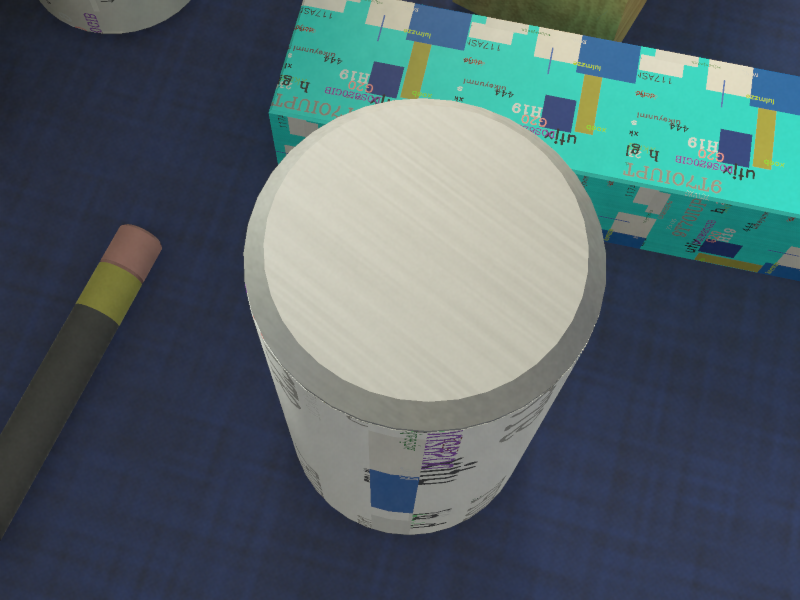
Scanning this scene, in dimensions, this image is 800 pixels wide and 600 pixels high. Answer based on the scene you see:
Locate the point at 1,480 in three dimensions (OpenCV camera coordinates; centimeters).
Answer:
(-10.7, 4.8, 27.4)

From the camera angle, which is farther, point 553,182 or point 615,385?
point 615,385

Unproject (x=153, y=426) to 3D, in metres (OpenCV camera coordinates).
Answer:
(-0.071, 0.036, 0.294)

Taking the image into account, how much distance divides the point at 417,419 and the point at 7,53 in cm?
23.6

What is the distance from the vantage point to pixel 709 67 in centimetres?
29.7

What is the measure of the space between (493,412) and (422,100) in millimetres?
63

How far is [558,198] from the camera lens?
187mm

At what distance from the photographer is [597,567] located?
0.282m

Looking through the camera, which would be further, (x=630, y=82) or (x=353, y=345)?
(x=630, y=82)

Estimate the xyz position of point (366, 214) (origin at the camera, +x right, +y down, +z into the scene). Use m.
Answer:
(-0.006, -0.015, 0.185)

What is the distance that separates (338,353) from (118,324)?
0.467ft

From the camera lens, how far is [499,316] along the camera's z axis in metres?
0.178

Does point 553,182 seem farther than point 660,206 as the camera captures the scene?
No

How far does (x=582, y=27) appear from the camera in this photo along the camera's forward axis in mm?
325

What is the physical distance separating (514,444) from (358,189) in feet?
0.208

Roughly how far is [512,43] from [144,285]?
5.16 inches

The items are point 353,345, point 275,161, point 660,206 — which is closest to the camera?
point 353,345

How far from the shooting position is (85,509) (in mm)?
285

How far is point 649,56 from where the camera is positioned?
298 millimetres

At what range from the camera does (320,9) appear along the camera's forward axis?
302 millimetres

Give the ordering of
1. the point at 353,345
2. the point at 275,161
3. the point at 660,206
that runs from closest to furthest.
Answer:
the point at 353,345
the point at 660,206
the point at 275,161

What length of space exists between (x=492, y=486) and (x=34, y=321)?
148mm

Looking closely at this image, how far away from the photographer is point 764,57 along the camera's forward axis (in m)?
0.345
